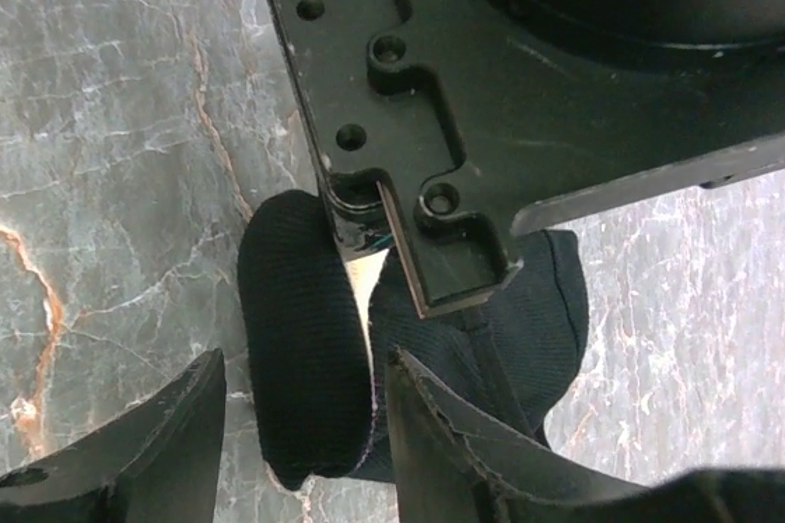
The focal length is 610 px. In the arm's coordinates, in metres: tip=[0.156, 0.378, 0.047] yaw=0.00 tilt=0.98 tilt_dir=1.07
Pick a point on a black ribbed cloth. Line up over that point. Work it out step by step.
Black ribbed cloth: at (501, 350)
Where the gripper would land: (305, 360)
Gap right in the picture ≈ 0.100 m
Gap up in the picture ≈ -0.009 m
Picture right, in the arm's axes = (cos(yaw), sin(yaw)) = (cos(0.00), sin(0.00)) = (1.000, 0.000)
Picture up, in the arm's axes = (-sin(yaw), cos(yaw)) = (0.000, 1.000)
Move = gap right * picture right + gap up * picture up = 0.100 * (1.000, 0.000) + (-0.009) * (0.000, 1.000) = (0.100, -0.009) m
Target = tip + move = (0.156, 0.378) + (0.100, -0.009) = (0.256, 0.369) m
Length of the move = sqrt(0.100^2 + (-0.009)^2) = 0.100 m
Lined up before moving (within 0.02 m)? 0.100 >= 0.02, so no
